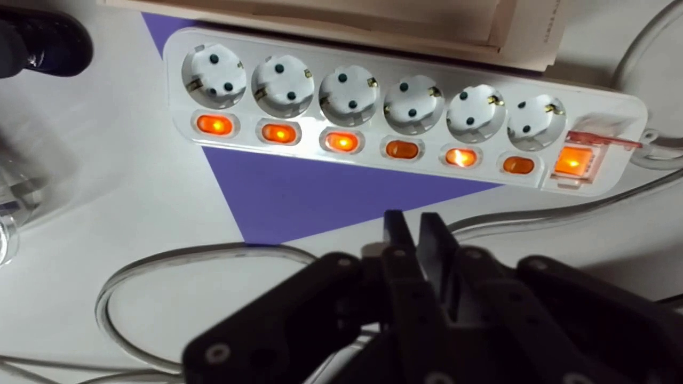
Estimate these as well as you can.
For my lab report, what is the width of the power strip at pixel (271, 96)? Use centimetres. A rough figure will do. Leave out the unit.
7
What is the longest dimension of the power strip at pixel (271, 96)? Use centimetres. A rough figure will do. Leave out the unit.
31
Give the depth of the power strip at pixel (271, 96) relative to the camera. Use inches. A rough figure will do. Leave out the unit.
10
